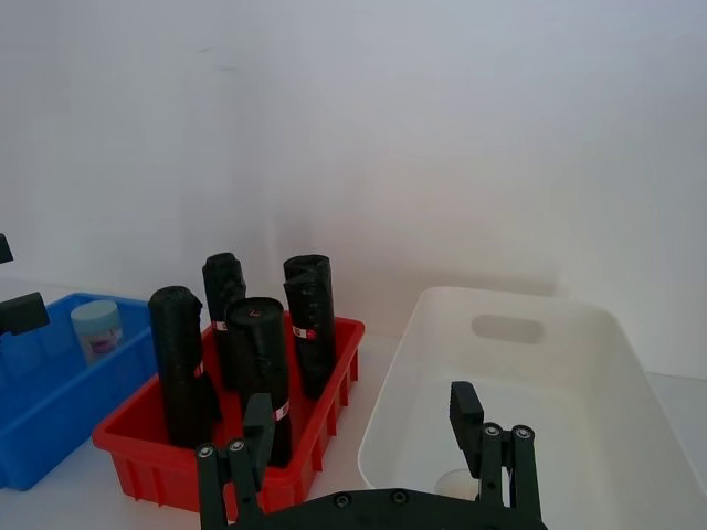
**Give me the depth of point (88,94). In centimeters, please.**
It's 61.1 cm away.

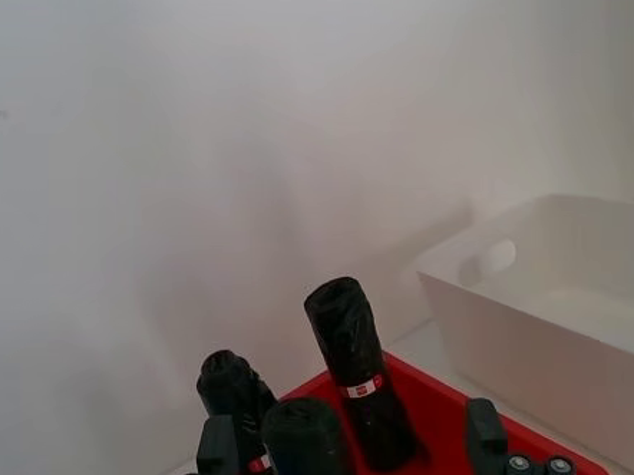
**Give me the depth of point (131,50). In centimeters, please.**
It's 45.8 cm away.

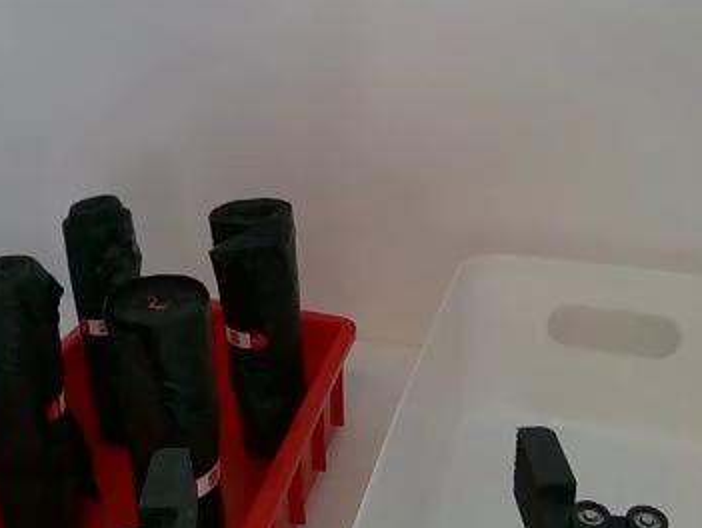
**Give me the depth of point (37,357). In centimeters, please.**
It's 37.4 cm away.

